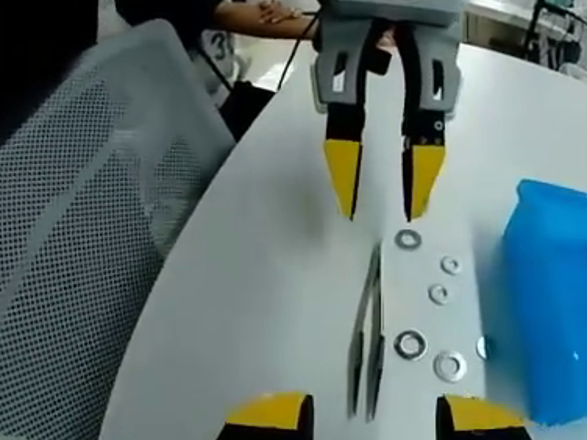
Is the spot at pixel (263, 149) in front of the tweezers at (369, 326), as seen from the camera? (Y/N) N.
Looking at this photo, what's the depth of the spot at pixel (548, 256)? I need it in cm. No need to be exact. Approx. 15 centimetres.
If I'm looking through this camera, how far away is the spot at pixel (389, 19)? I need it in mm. Approx. 170 millimetres.
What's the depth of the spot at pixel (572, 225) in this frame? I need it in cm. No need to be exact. Approx. 20 centimetres.
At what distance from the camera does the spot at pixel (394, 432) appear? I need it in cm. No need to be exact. Approx. 14 centimetres.
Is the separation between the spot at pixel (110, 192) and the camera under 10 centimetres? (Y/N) N.
